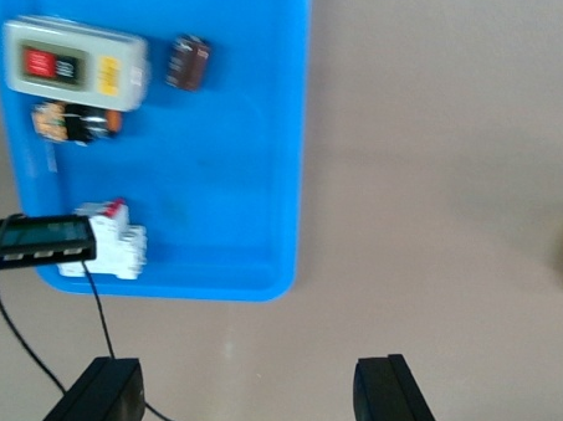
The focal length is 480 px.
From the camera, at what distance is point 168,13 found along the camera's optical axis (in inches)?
16.02

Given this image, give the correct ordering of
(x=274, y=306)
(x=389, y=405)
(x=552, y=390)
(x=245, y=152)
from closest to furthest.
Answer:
1. (x=389, y=405)
2. (x=245, y=152)
3. (x=274, y=306)
4. (x=552, y=390)

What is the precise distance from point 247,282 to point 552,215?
0.316m

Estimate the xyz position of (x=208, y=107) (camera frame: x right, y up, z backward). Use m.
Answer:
(-0.068, 0.095, -0.442)

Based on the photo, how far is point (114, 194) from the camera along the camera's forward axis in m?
0.483

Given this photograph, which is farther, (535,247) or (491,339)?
(491,339)

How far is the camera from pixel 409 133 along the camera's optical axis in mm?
449

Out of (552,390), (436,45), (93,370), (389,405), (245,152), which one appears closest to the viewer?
(389,405)

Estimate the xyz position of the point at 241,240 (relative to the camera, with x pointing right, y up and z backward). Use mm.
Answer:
(-41, -31, -503)

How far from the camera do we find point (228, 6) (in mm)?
404

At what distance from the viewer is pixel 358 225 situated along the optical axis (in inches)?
19.42

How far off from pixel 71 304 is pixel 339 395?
33.7cm

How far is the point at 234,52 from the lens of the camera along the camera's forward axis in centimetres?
42.0

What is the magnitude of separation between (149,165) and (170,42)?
0.120m

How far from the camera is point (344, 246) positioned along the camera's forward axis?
1.654 feet

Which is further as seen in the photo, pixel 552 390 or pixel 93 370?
pixel 552 390

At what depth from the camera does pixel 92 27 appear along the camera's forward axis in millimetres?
399

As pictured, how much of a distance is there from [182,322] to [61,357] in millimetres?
162

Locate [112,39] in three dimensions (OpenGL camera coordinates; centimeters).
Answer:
(-13.3, 13.5, -37.5)

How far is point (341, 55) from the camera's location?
0.420 m

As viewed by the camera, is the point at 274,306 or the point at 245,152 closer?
the point at 245,152

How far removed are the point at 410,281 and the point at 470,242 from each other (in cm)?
7.4

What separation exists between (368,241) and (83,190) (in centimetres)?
29.5
